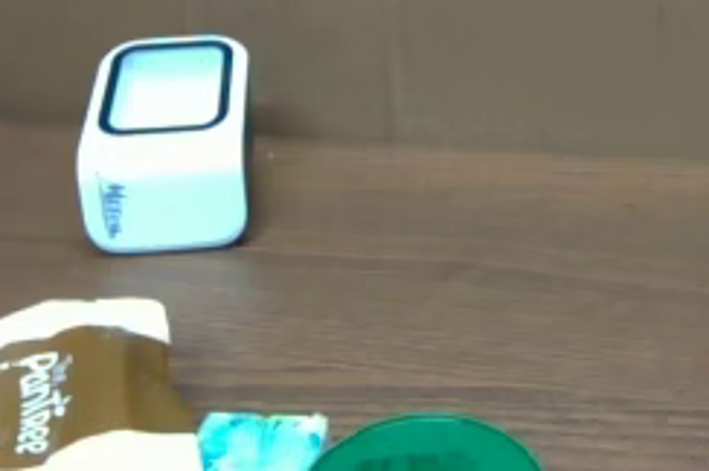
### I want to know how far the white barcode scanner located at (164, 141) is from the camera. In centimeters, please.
51.3

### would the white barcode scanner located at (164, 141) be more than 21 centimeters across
No.

